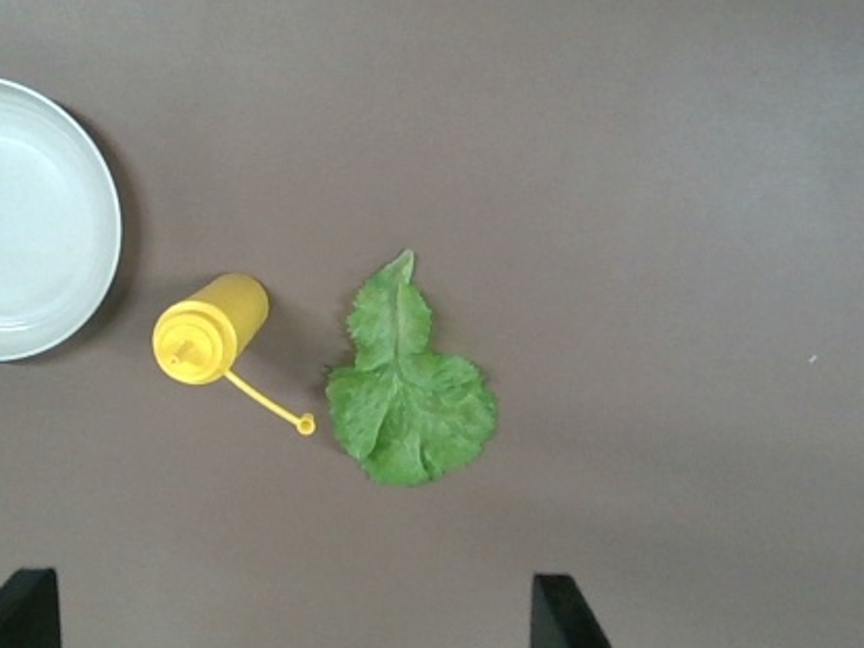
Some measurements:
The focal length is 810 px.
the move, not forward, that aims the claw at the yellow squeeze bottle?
left 7.1 cm, up 1.1 cm

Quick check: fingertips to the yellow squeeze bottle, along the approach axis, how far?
roughly 27.4 cm

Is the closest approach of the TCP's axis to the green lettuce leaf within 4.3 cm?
no

